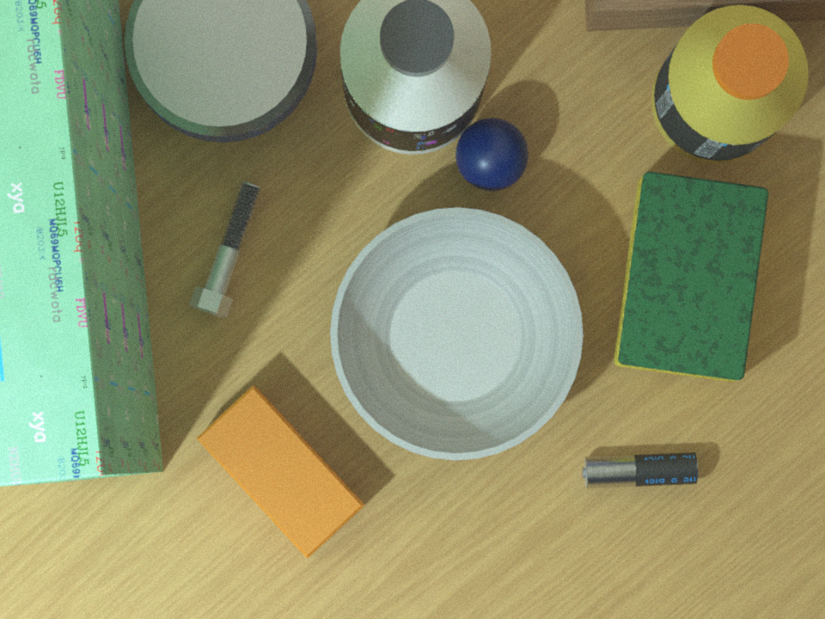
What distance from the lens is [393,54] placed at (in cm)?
123.8

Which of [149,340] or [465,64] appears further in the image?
[149,340]

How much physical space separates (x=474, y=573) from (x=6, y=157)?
0.38 m

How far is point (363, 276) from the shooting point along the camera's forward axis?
137.2 cm

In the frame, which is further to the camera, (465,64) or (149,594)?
(149,594)

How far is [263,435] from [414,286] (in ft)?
0.32

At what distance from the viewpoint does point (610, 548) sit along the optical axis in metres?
1.39

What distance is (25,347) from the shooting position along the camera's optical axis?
3.591 feet

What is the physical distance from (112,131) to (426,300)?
0.600ft

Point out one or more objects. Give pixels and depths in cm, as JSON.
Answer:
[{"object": "block", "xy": [280, 471], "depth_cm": 136.5}, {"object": "sponge", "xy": [691, 277], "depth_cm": 136.6}]

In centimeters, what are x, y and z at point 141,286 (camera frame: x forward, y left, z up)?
(136.8, 12.0, 1.0)

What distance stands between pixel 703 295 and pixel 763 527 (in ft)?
0.37

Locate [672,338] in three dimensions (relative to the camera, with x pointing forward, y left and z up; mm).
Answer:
(1365, -115, -13)

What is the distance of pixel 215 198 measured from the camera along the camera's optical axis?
1.40 meters

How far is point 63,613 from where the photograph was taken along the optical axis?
1388 millimetres

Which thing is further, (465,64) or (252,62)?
(252,62)

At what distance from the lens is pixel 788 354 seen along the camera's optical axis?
4.584 ft

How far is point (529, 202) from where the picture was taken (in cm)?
140.0
